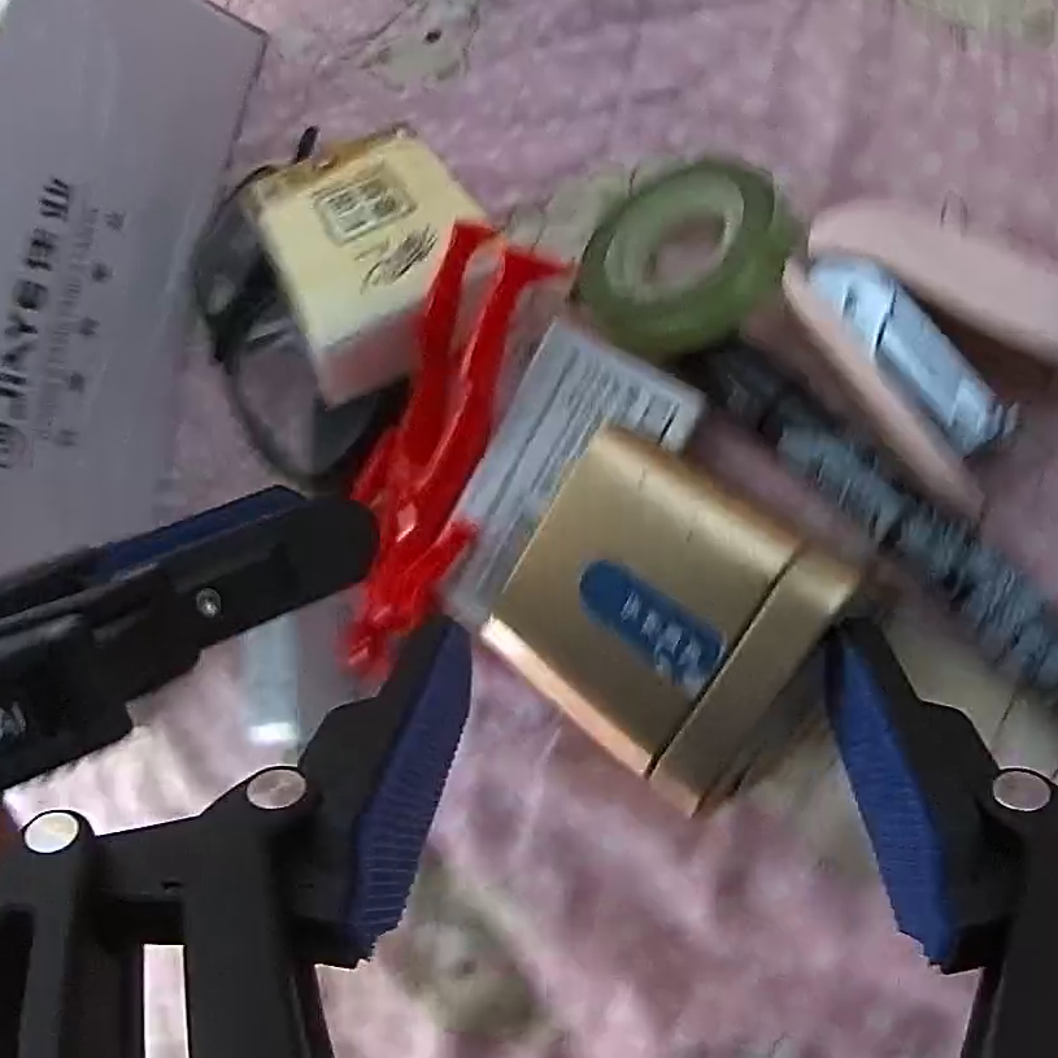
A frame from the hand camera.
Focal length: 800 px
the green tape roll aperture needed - 4.9 centimetres
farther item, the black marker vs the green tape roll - The green tape roll
